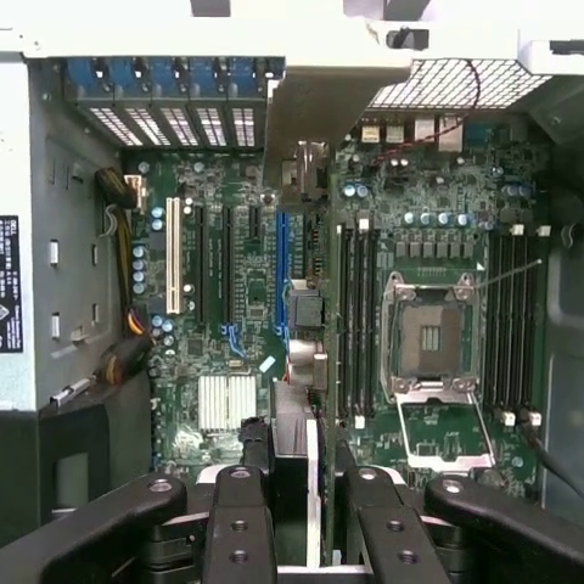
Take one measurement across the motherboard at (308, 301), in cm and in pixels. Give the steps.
Physical span ≈ 31.8 cm
Edges: (133, 295), (543, 310)
Apparent span = √((543 − 133)² + (310 − 295)²) = 410 px
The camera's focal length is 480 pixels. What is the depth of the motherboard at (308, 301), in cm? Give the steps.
Depth = focal length × physical span ÷ apparent span = 480 × 31.8 ÷ 410 = 37.2 cm
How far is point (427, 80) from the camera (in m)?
0.280
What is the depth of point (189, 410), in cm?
37.3
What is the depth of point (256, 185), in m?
0.365
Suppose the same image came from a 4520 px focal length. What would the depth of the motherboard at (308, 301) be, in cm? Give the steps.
Depth = focal length × physical span ÷ apparent span = 4520 × 31.8 ÷ 410 = 350.6 cm
